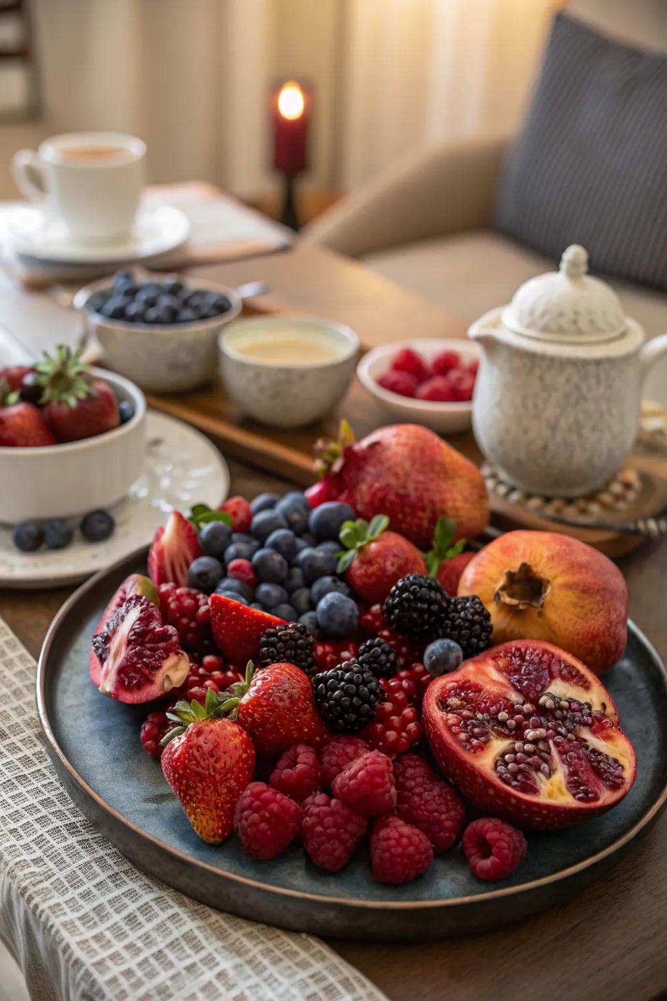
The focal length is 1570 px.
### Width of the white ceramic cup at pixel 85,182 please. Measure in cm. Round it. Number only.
8

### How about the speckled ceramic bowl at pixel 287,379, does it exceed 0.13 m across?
no

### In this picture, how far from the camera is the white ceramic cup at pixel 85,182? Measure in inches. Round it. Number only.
45

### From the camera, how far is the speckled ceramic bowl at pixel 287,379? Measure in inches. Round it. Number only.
36

